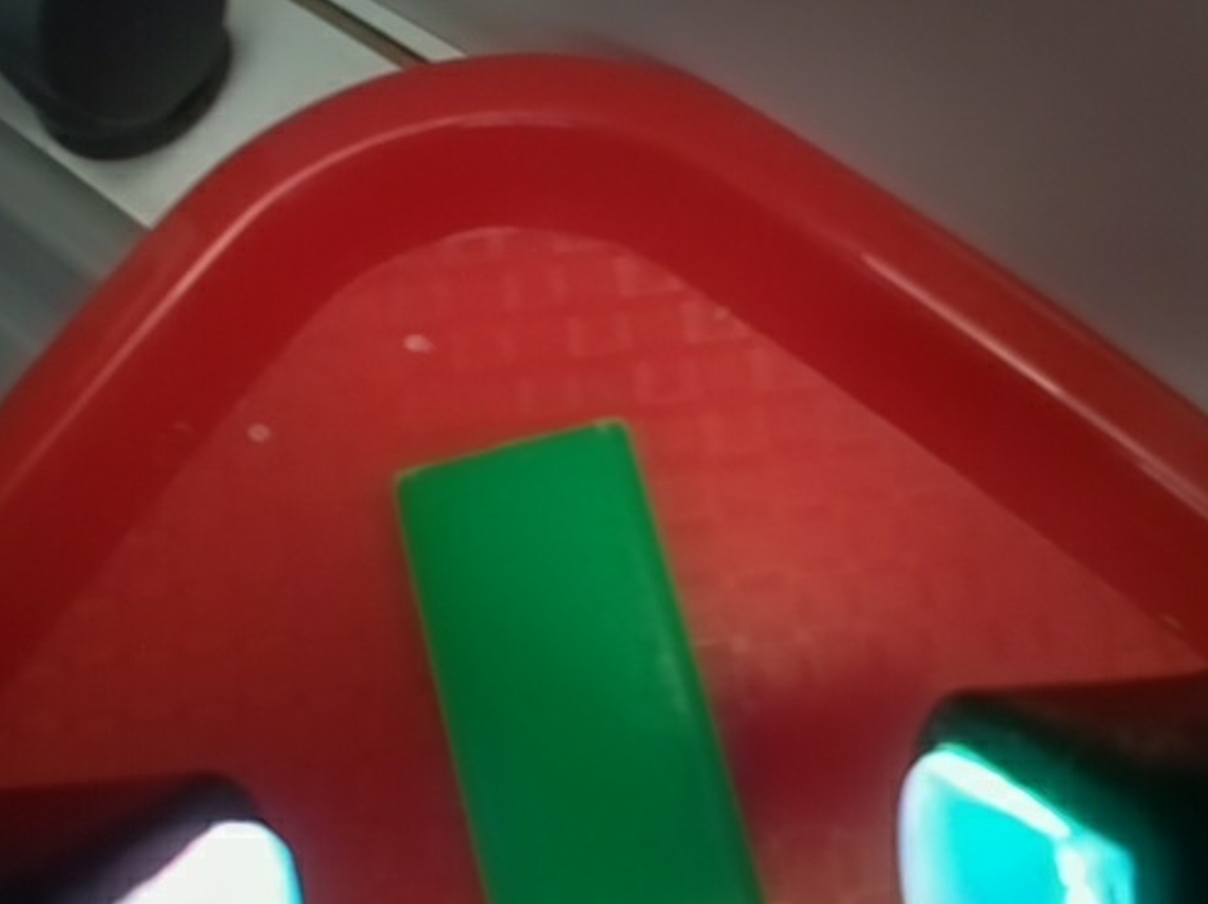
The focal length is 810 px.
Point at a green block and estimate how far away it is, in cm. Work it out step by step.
Position in the image: (568, 704)
Edges: (450, 745), (704, 681)
Size in pixels = √((704 − 450)² + (745 − 681)²) = 262 px
Physical size ≈ 2.8 cm
Distance from the camera = focal length × physical size ÷ size in pixels = 810 × 2.8 ÷ 262 = 8.7 cm
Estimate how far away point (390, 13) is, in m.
0.126
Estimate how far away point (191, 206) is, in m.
0.096
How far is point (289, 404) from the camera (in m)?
0.109
